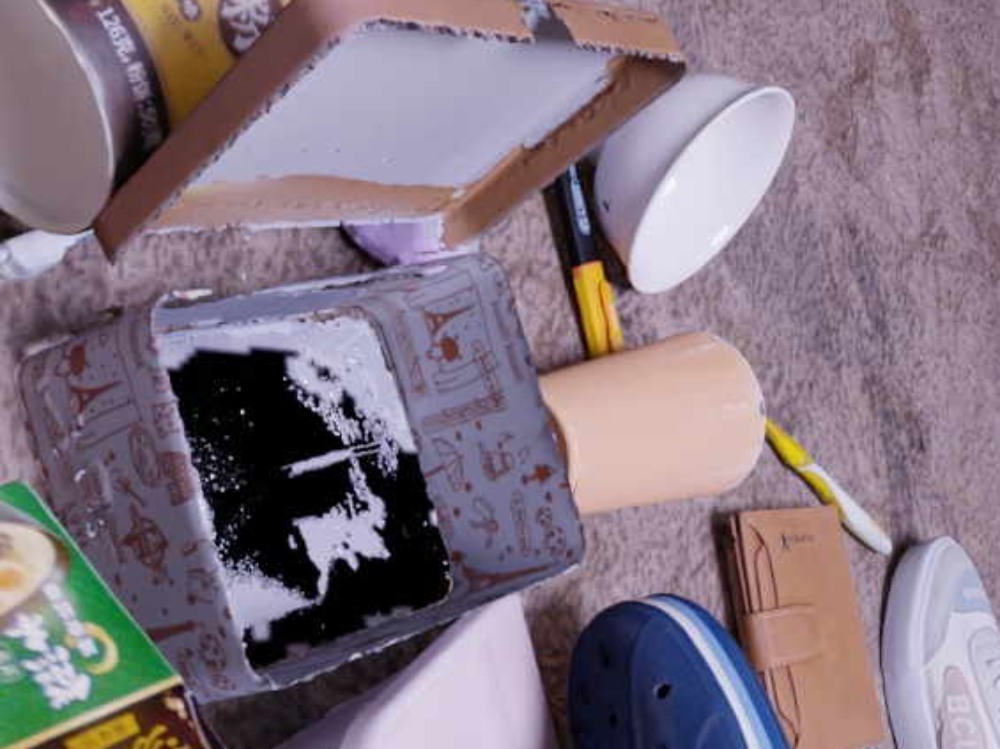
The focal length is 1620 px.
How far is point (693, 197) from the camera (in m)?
0.759
